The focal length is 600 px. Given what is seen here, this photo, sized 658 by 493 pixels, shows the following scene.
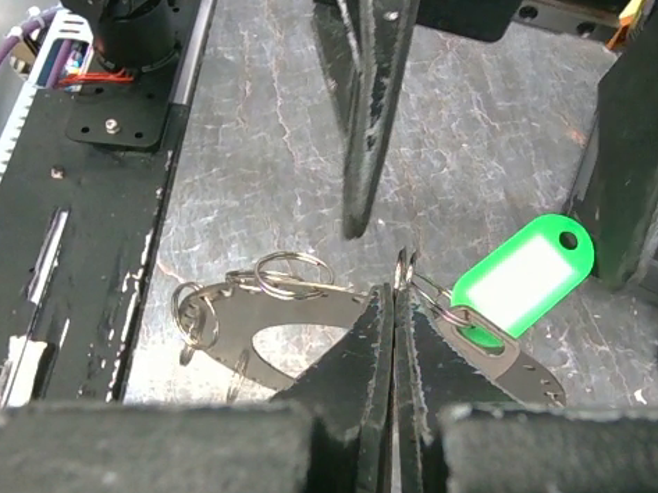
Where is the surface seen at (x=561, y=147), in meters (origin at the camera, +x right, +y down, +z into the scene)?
(0.203, -0.086, 0.502)

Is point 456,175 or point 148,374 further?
point 456,175

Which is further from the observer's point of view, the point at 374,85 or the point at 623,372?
the point at 623,372

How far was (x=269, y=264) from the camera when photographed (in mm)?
444

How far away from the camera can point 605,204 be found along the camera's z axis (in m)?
0.164

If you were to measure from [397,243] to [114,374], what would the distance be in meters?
0.212

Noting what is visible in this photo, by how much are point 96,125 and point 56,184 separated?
5.4 cm

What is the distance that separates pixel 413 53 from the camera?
21.45 inches

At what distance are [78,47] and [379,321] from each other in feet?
1.656

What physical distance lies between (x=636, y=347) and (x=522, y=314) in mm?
320

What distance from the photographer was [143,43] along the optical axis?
0.482m

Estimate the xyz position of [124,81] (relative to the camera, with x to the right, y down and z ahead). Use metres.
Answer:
(-0.161, -0.133, 0.499)

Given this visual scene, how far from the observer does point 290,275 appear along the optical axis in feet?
1.440

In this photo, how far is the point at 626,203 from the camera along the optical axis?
0.500 ft

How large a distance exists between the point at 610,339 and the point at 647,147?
0.317 m

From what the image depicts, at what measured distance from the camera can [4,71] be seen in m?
0.517

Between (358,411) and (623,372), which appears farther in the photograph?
(623,372)

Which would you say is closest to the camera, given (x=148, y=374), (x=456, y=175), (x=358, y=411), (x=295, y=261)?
(x=358, y=411)

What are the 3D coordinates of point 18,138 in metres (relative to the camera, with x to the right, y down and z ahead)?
(-0.233, -0.083, 0.484)

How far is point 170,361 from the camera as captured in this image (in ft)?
1.351

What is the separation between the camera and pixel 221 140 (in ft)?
1.618

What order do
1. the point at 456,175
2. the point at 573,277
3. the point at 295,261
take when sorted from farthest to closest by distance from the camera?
the point at 456,175 → the point at 295,261 → the point at 573,277

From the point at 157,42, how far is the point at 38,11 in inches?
5.15
